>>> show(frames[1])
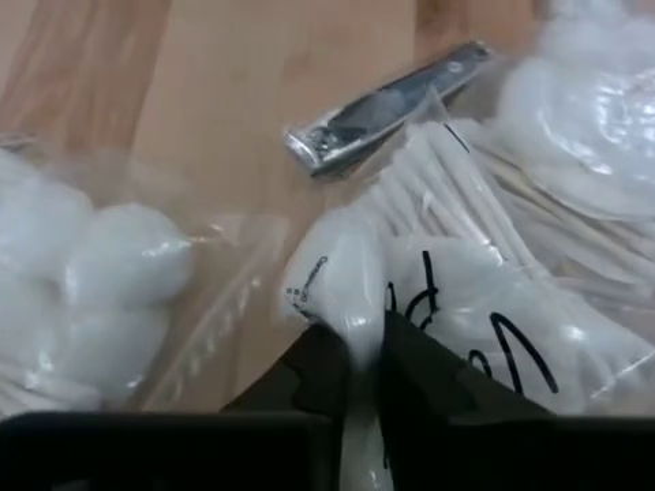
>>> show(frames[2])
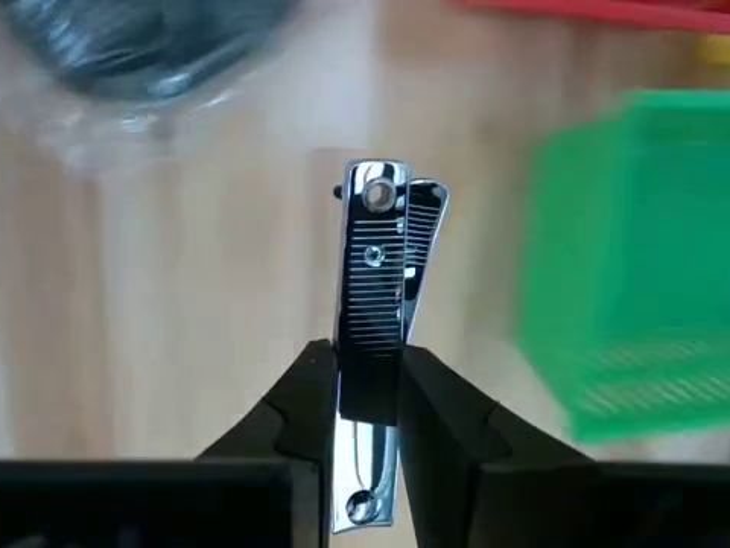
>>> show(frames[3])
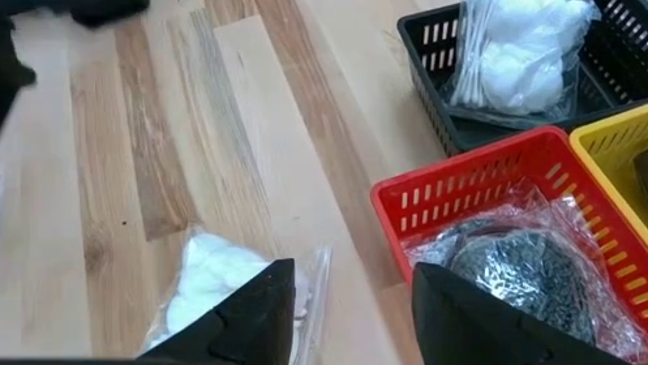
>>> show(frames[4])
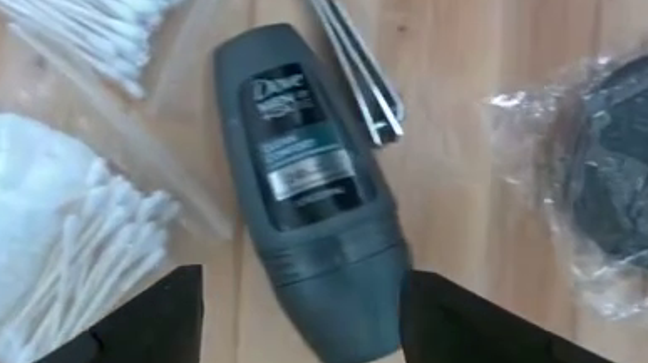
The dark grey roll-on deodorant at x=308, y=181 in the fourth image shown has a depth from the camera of 6.2 in.
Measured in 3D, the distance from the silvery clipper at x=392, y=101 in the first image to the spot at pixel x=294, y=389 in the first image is 4.1 in.
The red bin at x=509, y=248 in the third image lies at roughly 9.0 in from the camera.
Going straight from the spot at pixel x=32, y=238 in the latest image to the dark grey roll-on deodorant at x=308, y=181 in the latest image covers 3.5 in.
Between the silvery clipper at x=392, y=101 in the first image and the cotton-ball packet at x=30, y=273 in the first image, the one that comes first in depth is the cotton-ball packet.
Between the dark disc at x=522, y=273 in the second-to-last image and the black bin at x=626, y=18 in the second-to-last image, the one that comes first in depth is the dark disc.
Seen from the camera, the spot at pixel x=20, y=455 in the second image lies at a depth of 6.8 in.
